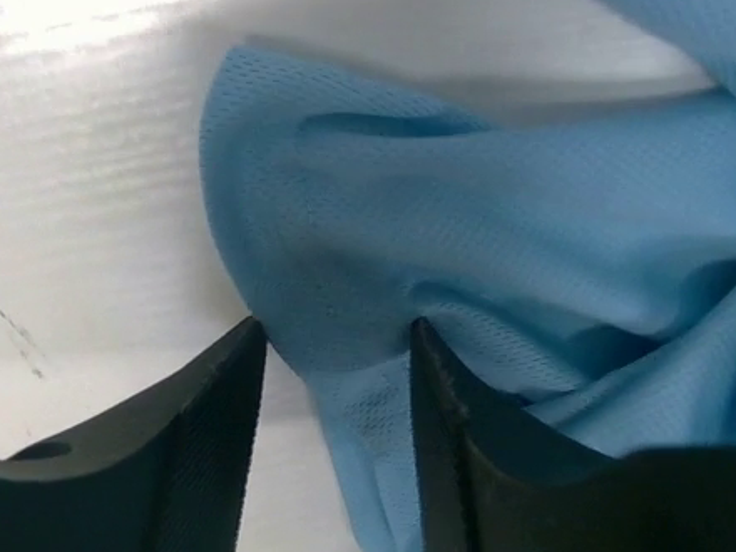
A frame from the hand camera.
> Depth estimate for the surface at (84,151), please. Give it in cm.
12.8 cm.
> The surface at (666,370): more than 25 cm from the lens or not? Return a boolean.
False
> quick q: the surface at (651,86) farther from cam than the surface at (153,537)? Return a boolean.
True
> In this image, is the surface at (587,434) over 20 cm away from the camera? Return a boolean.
False
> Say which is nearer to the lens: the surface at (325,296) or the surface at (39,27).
The surface at (39,27).
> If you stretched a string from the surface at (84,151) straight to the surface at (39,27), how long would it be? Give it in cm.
2.4 cm.
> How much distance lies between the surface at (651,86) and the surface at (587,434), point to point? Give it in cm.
7.9 cm.
